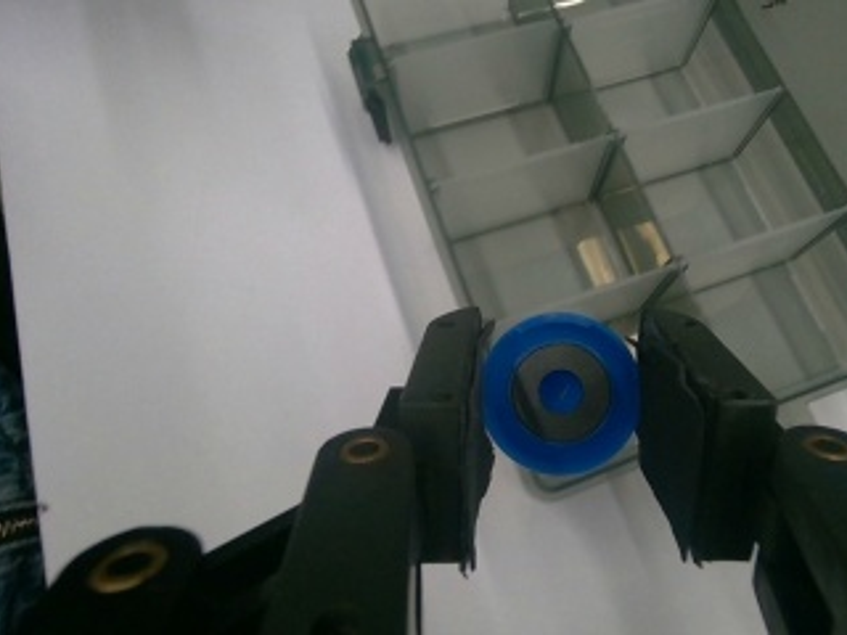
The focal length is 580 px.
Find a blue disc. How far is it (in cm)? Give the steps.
Location: (570, 392)
Endpoints: (561, 313), (561, 472)
Size in pixels = 472 - 313 = 159 px
Actual size ≈ 2.5 cm
Distance from the camera = focal length × actual size / size in pixels = 580 × 2.5 / 159 = 9.1 cm
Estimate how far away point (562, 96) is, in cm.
22.1
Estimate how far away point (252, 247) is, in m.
0.210
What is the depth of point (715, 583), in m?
0.186
